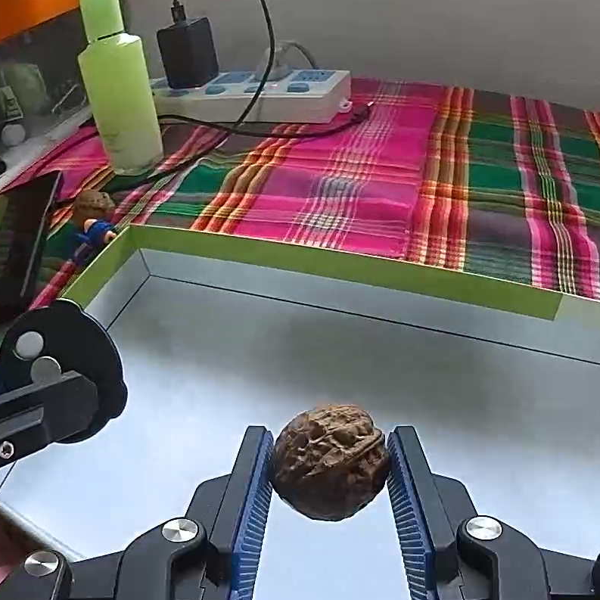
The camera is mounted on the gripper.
To grasp the brown walnut, what opening width is needed, in centimetres? No need to be exact. 3
What's the depth of the brown walnut in this frame, in centimetres? No need to be exact. 10
Tell me how far into the scene the disc sits, measured from the camera. Measure in centimetres. No need to be exact. 14
